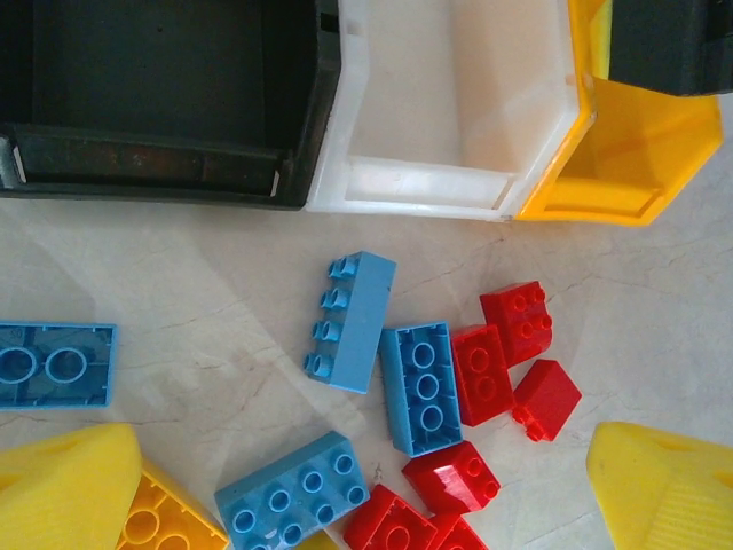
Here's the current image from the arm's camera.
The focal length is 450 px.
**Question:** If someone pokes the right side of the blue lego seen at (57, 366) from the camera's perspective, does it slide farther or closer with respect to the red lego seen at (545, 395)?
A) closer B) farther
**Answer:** B) farther

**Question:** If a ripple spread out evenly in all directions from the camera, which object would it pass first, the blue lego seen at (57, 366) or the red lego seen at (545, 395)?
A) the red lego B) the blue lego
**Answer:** B) the blue lego

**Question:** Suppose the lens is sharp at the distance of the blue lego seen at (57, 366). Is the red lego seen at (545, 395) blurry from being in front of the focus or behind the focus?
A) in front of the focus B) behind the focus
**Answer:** B) behind the focus

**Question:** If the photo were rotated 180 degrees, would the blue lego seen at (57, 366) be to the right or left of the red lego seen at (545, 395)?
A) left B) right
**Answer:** B) right

